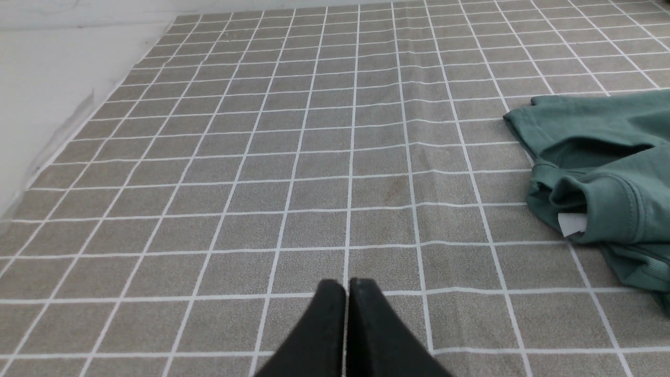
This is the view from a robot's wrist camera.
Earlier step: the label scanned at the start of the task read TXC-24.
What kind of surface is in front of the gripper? Grey fabric with a white grid pattern
Find which of pixel [93, 157] and pixel [255, 306] lies farther from the camera. Reply in plain English. Looking at pixel [93, 157] and pixel [255, 306], the one further back is pixel [93, 157].
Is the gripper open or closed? Closed, or very nearly so
How much distance lies between the small white tag @ [571, 223] and pixel [170, 180], point to point? In cm, please. Reply in plain English. As the crow flies, the small white tag @ [571, 223] to pixel [170, 180] is 30.6 centimetres.
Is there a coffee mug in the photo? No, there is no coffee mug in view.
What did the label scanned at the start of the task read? The label read TXC-24.
How far away does the small white tag @ [571, 223] sit from the point where this was shot? In cm, please. Reply in plain English. The estimated depth of the small white tag @ [571, 223] from the camera is 28.5 centimetres.
